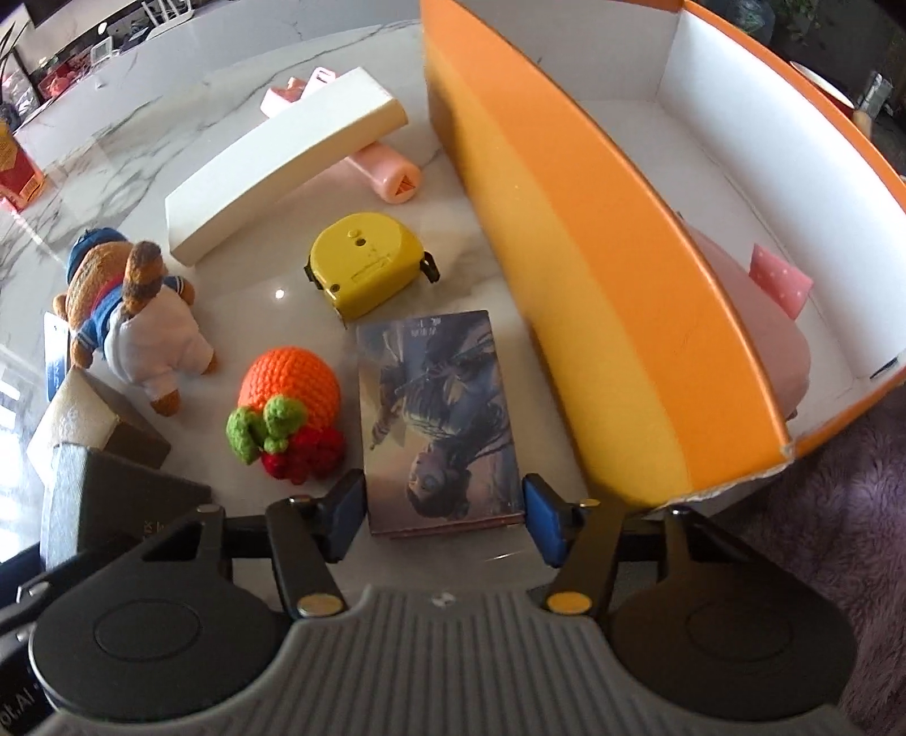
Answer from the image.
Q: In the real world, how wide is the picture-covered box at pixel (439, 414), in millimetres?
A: 56 mm.
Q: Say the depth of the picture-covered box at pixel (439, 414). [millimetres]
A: 159 mm.
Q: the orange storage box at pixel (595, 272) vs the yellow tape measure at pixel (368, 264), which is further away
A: The yellow tape measure.
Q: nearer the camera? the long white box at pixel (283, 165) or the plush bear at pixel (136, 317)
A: The plush bear.
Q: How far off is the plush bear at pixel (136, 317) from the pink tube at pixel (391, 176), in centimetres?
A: 15.1 cm.
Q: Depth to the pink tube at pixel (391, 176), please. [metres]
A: 0.215 m.
